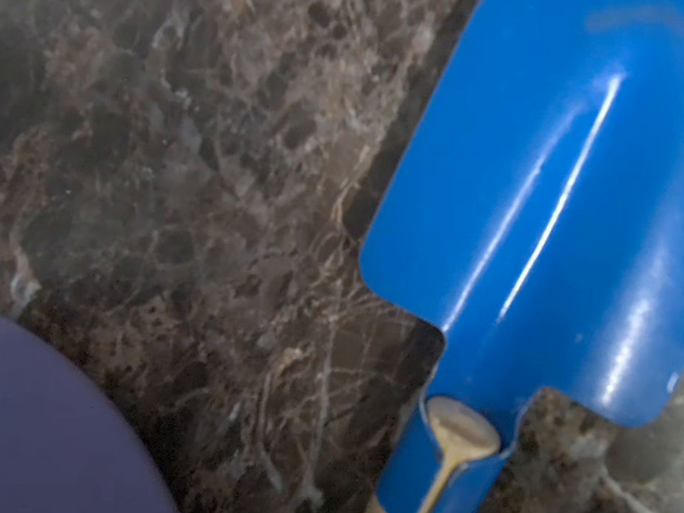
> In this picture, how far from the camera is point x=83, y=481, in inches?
4.4 inches.
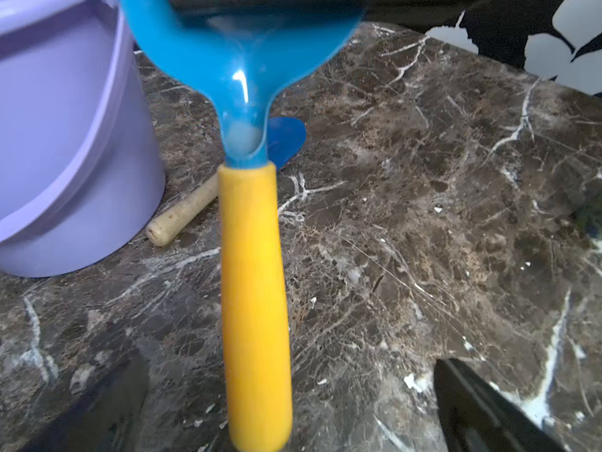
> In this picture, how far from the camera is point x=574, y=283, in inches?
10.0 inches.
